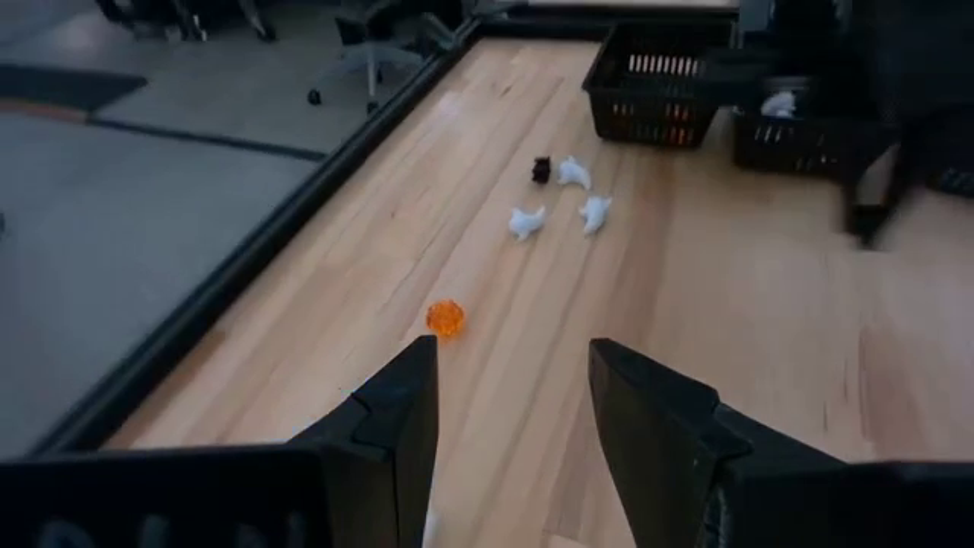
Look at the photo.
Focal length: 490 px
Q: To widen the gap between the orange ball and the white ghost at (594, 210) by moving only the white ghost, should it be shoved left or right in the image?
A: Right.
Q: Which side of the orange ball, left or right from the camera's view, can a gripper come in from sideways with no risk of bumping the white ghost?
A: Left.
Q: If the photo is cropped starting at the upper edge, would the white ghost be removed before the orange ball?
A: Yes.
Q: If the photo were flipped upside down, which of the white ghost or the orange ball would end up nearer the top edge?
A: The orange ball.
